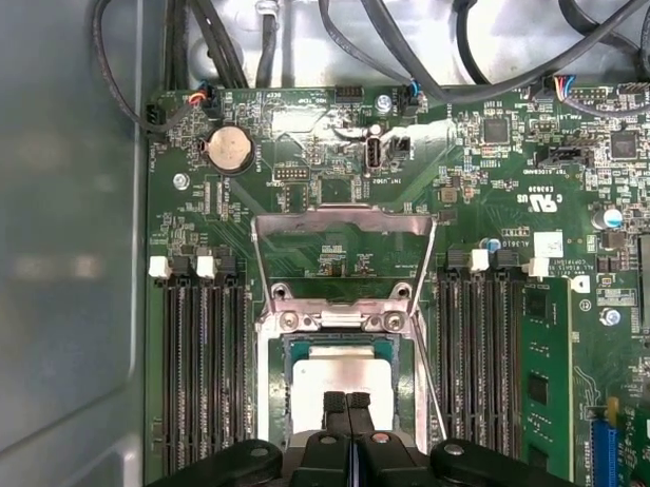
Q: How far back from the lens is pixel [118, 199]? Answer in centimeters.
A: 17.6 centimeters
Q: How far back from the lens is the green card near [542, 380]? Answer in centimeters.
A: 16.5 centimeters
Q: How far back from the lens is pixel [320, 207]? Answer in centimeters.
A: 19.4 centimeters
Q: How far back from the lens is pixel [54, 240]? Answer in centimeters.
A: 13.5 centimeters
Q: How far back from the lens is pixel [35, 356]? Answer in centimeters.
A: 12.6 centimeters
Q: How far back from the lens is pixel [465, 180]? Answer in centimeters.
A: 19.2 centimeters
